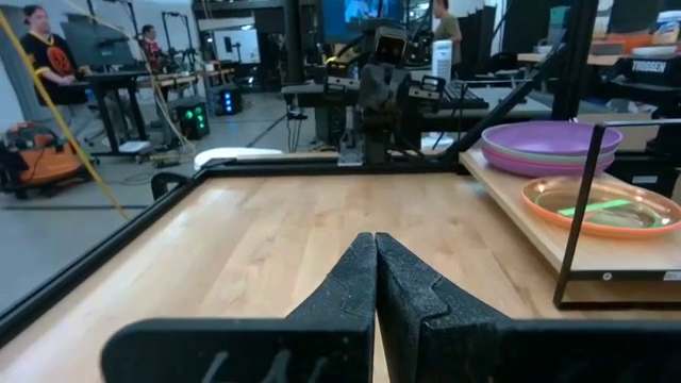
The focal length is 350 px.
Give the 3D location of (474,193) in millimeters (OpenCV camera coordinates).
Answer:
(229, -3, 605)

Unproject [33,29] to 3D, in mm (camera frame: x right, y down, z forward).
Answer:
(-2979, -1592, 3287)

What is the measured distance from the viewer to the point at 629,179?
0.689 metres

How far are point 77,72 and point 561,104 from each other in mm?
4483

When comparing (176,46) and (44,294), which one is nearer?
(44,294)

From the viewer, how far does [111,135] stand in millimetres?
3827

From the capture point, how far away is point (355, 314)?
6.1 cm

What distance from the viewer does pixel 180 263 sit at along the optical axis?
43.2 centimetres

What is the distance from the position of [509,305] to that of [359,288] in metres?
0.319

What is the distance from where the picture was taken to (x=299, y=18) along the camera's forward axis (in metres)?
1.078

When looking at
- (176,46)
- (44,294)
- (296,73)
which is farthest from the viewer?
(176,46)

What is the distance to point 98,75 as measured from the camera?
11.728 feet

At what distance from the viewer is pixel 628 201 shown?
0.418m

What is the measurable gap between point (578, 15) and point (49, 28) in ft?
14.946

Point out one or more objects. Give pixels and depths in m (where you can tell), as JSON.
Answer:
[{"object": "purple plate", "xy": [548, 146]}, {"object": "orange plate", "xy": [601, 205], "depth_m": 0.417}]

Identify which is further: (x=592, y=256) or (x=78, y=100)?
(x=78, y=100)

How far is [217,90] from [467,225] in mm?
4793

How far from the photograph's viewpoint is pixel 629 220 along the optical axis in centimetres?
36.7
